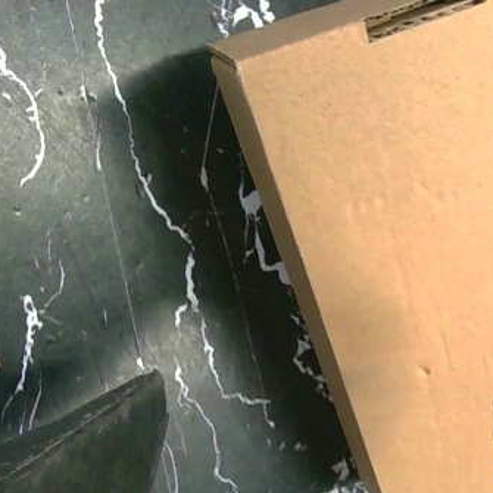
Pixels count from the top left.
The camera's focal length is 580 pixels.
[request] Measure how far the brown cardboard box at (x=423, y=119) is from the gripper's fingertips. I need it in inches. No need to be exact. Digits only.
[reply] 3
